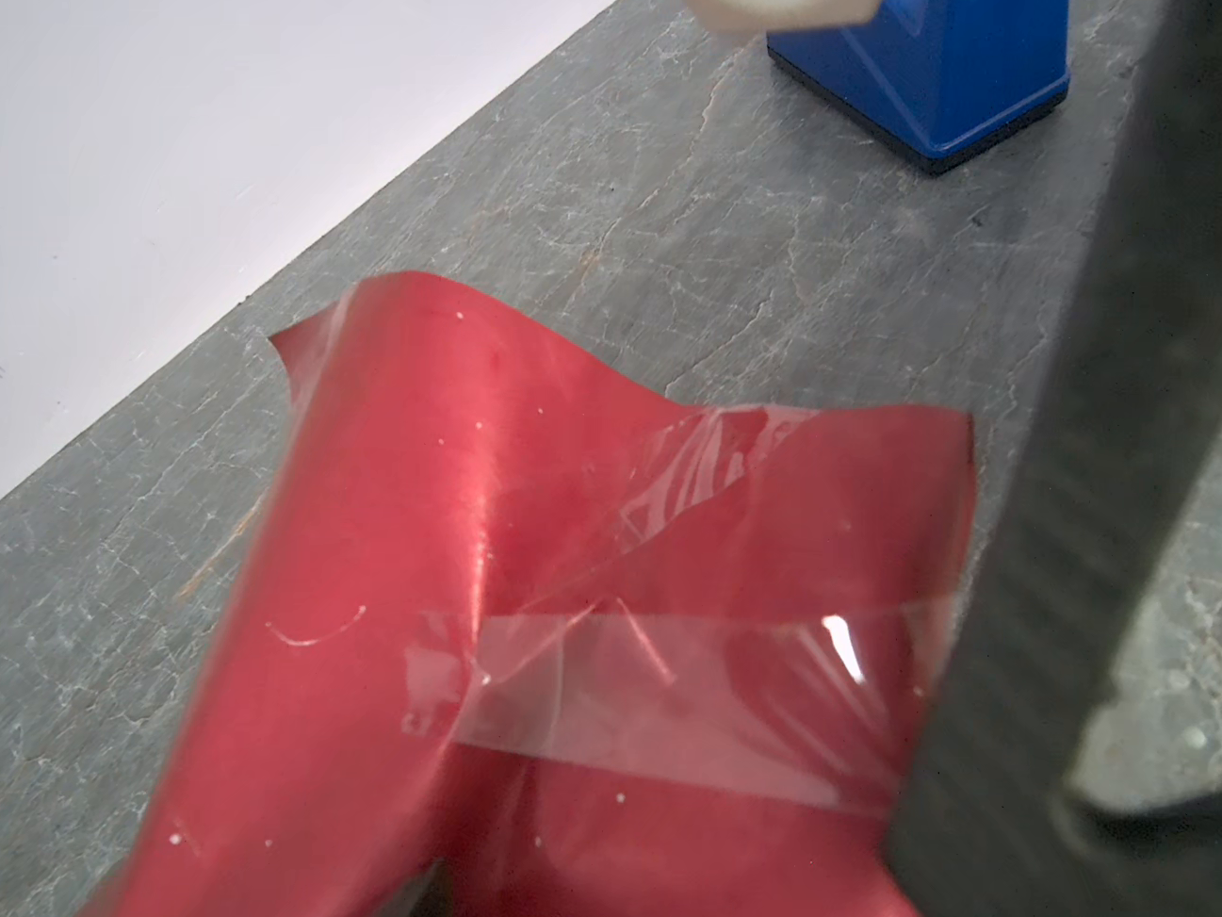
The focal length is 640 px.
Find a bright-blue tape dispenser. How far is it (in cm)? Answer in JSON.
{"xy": [926, 80], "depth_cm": 24.0}
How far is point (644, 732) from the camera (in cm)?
9.9
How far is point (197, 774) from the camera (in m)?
0.124
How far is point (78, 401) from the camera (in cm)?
40.0
